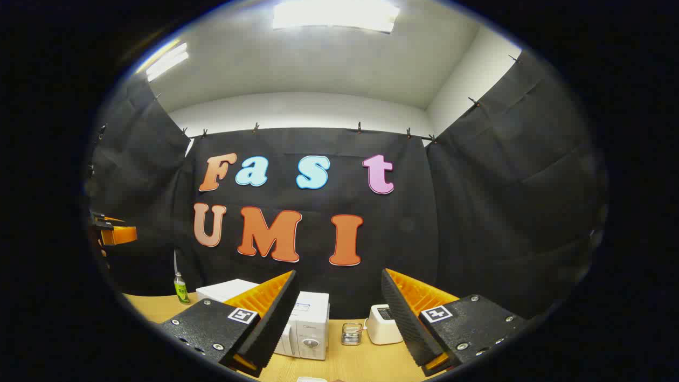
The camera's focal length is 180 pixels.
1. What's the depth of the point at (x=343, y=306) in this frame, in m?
0.668 m.
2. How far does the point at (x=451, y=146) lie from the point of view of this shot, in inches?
36.8 in.
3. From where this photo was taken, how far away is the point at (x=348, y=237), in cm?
81.1 cm.
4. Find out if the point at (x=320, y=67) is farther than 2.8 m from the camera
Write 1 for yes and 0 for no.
0
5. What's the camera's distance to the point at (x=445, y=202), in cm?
86.9 cm.
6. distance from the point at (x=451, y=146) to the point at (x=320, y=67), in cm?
198.1 cm.
